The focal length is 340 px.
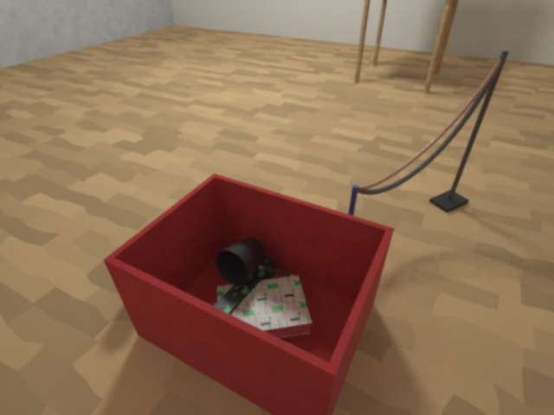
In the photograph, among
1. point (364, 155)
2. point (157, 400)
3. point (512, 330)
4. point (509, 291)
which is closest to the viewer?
point (157, 400)

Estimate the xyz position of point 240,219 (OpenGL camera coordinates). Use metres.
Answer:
(-0.085, -0.027, -0.788)

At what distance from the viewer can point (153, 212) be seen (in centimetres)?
100.7

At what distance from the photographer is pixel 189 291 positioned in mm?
770

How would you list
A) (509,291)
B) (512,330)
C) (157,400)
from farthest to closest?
1. (509,291)
2. (512,330)
3. (157,400)

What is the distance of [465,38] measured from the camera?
2.342 meters

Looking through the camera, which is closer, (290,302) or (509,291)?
(290,302)

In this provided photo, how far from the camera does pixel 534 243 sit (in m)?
0.892

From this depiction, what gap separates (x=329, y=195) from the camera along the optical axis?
1067mm

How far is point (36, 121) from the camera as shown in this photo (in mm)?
1536

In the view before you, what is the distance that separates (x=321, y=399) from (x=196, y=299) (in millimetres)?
219

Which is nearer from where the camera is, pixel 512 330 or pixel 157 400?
pixel 157 400

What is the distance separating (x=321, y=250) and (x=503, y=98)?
1594 millimetres

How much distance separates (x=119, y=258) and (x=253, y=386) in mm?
302

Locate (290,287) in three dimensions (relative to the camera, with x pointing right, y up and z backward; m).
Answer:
(0.029, -0.171, -0.727)

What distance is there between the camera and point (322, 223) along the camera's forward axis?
2.205ft

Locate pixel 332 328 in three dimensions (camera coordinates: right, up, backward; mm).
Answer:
(114, -247, -695)

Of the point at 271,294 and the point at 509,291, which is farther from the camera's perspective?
the point at 509,291

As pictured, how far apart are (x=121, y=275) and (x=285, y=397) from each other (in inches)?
12.58

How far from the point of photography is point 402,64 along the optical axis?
223.1 centimetres

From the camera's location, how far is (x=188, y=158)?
125.9 centimetres

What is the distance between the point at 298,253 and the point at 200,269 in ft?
0.782

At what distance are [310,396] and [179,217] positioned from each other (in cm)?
40.1
